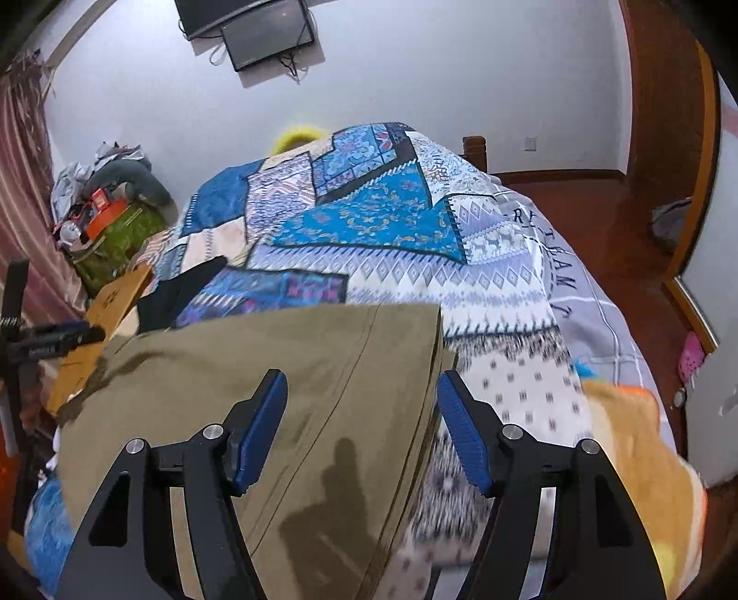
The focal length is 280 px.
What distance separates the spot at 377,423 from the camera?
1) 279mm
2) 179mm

2

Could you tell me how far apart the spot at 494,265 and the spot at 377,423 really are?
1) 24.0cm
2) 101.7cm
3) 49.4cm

1

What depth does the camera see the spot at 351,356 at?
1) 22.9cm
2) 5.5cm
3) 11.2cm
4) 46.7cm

1

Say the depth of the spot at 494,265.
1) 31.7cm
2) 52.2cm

1

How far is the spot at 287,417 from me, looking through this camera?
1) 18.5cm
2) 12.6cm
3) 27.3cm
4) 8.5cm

1

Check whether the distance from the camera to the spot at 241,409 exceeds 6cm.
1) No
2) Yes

2

